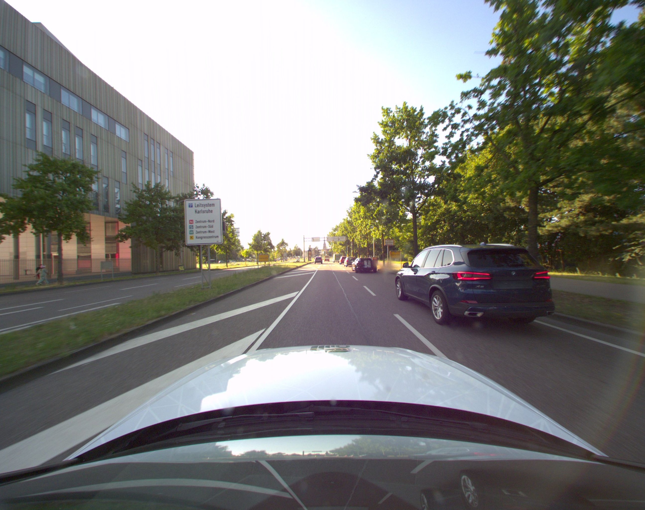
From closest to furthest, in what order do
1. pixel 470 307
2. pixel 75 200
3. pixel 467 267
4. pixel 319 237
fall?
pixel 470 307 < pixel 467 267 < pixel 75 200 < pixel 319 237

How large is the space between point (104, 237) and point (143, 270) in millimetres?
6152

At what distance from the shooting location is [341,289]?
11058 millimetres

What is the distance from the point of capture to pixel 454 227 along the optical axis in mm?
26340

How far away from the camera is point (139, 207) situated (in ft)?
87.5

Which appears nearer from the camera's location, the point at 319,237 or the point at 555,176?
the point at 555,176

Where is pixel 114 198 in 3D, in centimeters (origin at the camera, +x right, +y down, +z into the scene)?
(-2659, -684, 3017)

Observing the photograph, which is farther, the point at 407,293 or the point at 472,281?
the point at 407,293

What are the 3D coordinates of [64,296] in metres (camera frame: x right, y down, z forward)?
(-13.04, 2.13, 12.01)

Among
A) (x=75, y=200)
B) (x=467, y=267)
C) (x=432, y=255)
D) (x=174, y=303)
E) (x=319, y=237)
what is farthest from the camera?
(x=319, y=237)

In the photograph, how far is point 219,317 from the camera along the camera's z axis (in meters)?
6.26

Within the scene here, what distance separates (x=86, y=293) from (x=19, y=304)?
3.16 meters

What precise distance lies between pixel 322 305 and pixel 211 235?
253 inches

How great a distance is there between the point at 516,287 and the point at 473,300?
0.68 metres

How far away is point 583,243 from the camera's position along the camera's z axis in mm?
17902

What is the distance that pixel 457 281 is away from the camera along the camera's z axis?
14.7ft

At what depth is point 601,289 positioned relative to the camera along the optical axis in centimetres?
803

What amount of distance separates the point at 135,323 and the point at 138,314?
0.88 m

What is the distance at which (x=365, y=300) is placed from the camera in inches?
325

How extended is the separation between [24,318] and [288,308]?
7626mm

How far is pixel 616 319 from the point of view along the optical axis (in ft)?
15.9

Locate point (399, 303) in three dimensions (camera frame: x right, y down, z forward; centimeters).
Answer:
(230, 156, 769)

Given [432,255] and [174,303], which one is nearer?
[432,255]
